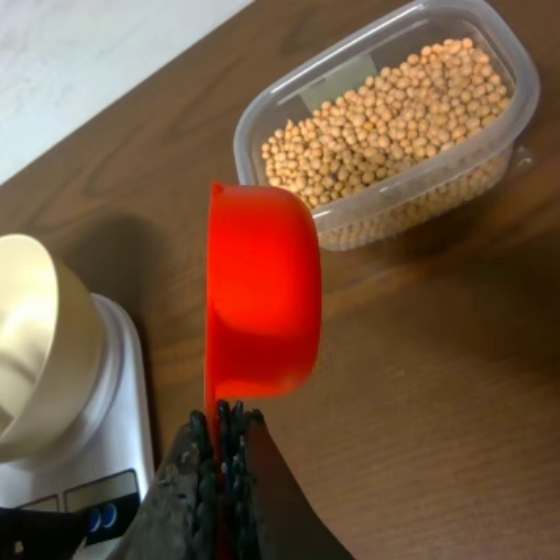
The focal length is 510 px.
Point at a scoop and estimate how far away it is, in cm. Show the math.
Position in the image: (262, 306)
Edges: (208, 301), (321, 304)
Span in the image = sqrt((321 - 208)^2 + (304 - 301)^2) = 113 px
Real span ≈ 2.3 cm
Distance from the camera = focal length * real span / span in the image = 510 * 2.3 / 113 = 10.4 cm
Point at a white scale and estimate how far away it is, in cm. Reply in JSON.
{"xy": [88, 477], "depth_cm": 35.4}
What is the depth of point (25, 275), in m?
0.398
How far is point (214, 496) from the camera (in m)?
0.073
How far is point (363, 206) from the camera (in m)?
0.262
